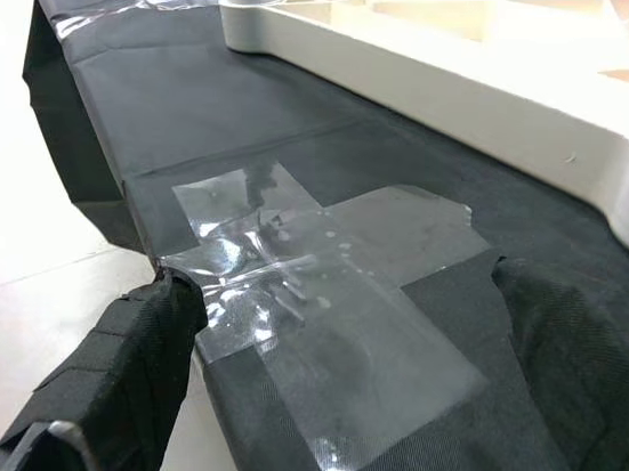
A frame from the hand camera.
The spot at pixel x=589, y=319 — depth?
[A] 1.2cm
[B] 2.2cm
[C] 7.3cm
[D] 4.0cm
[C] 7.3cm
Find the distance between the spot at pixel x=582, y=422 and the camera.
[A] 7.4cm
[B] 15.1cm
[A] 7.4cm
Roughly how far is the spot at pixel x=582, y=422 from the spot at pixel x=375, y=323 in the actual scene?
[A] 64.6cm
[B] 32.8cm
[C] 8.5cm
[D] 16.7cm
[C] 8.5cm
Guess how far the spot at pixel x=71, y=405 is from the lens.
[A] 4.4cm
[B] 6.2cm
[B] 6.2cm
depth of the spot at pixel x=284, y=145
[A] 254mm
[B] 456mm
[A] 254mm
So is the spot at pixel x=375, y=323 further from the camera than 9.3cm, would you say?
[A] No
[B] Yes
[B] Yes
